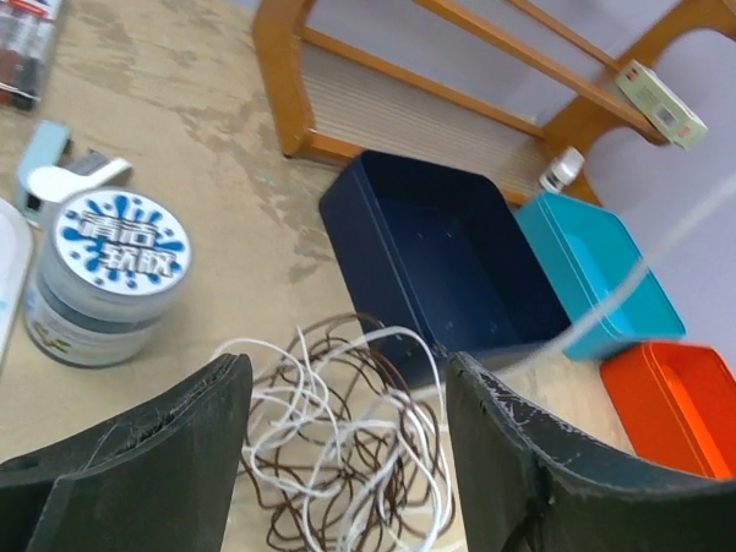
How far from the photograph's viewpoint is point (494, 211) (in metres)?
0.522

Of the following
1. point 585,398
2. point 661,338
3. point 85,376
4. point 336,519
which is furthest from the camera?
point 661,338

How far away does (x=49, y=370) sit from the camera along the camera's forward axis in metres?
0.258

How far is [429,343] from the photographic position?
34.7cm

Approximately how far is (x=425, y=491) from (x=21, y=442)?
229mm

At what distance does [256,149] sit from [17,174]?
0.191m

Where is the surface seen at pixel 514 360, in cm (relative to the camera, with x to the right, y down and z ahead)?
(12.1, 6.9, 43.0)

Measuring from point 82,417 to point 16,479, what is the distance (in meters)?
0.223

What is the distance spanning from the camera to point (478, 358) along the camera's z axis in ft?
1.204

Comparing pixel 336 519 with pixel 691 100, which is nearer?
pixel 336 519

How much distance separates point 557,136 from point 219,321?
25.06 inches

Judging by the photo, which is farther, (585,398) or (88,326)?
(585,398)

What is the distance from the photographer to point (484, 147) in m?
0.702

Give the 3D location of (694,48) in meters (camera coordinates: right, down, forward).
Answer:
(0.466, -0.324, 0.736)

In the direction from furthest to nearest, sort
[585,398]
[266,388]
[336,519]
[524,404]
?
[585,398], [266,388], [336,519], [524,404]

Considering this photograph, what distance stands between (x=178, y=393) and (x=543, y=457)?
71mm

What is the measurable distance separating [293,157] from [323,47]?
181mm

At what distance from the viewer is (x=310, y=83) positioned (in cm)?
53.8

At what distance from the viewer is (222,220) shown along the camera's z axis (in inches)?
14.75

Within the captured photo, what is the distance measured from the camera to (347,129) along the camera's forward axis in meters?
0.530

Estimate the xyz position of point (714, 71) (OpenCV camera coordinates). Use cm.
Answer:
(48.1, -28.3, 71.7)

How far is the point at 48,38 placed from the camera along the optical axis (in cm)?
35.8
